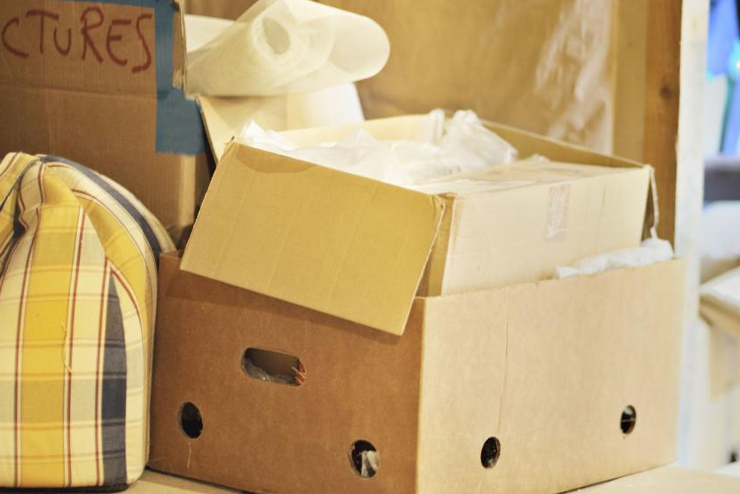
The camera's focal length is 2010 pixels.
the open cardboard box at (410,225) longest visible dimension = 0.44 metres.
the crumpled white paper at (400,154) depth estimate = 2.04 metres.
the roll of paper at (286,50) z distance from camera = 2.03 metres.
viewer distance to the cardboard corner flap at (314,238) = 1.86 metres.
